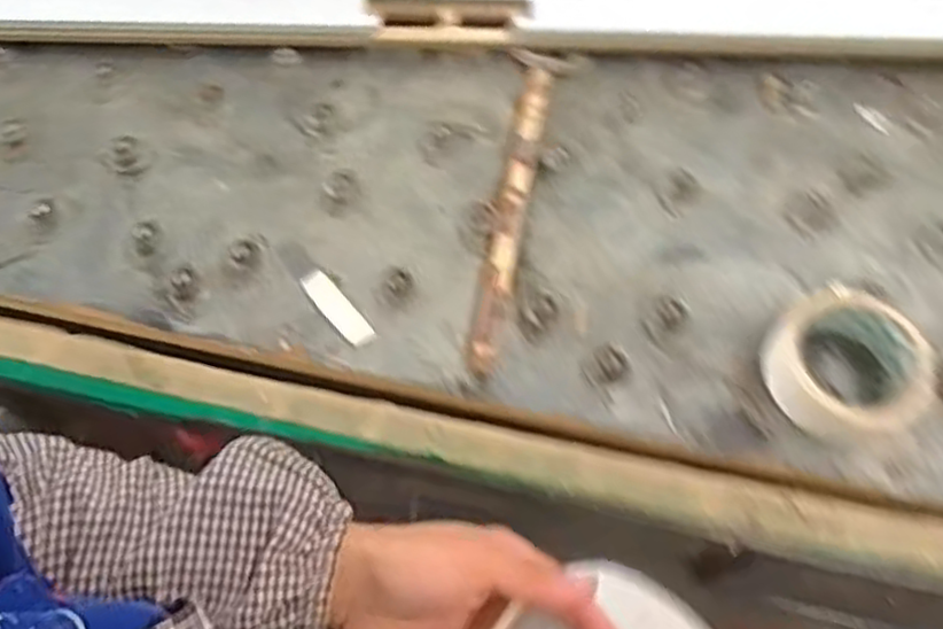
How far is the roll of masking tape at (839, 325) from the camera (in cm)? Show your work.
Opposite edges: (758, 363), (937, 364)
Physical size ≈ 12.3 cm
Apparent size = √((937 - 758)² + (364 - 363)²) = 179 px
Focal length ≈ 790 px
Distance = focal length × physical size / apparent size = 790 × 12.3 / 179 = 54.3 cm
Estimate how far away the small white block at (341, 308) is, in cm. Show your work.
Opposite edges: (306, 274), (367, 344)
Physical size ≈ 7.0 cm
Apparent size = √((367 - 306)² + (344 - 274)²) = 93 px
Distance = focal length × physical size / apparent size = 790 × 7.0 / 93 = 59.5 cm
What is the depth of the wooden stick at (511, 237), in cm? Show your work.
Opposite edges: (538, 57), (478, 379)
Physical size ≈ 25.9 cm
Apparent size = √((538 - 478)² + (379 - 57)²) = 328 px
Distance = focal length × physical size / apparent size = 790 × 25.9 / 328 = 62.4 cm
